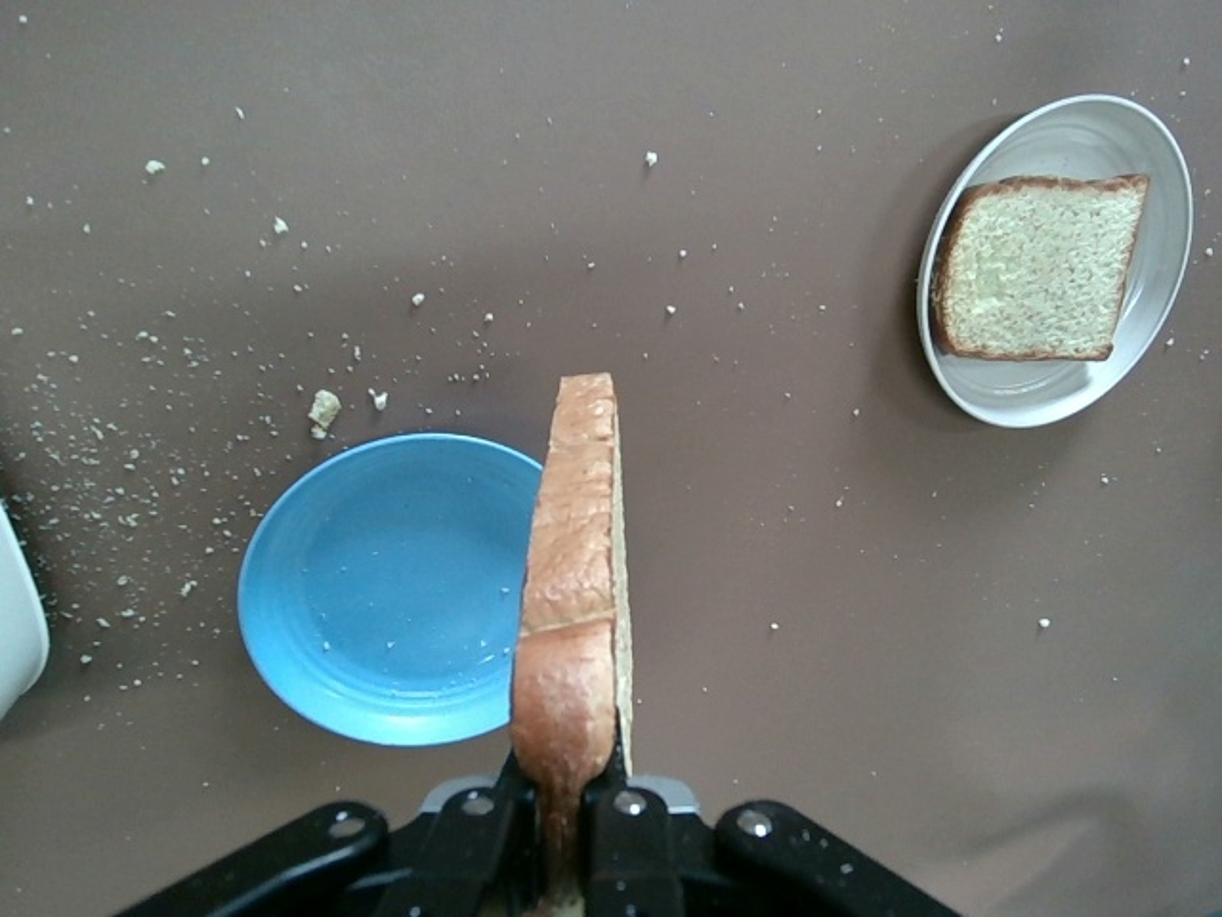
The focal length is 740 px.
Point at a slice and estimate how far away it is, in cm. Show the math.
Pixel: (1037, 249)
Edges: (1040, 176), (1040, 358)
Apparent size = 358 - 176 = 182 px
True size ≈ 10.9 cm
Distance from the camera = focal length × true size / apparent size = 740 × 10.9 / 182 = 44.3 cm
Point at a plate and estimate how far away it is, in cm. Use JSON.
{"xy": [1083, 134], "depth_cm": 43.9}
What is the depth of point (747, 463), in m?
0.465
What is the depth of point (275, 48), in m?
0.322
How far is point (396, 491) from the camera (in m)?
0.400
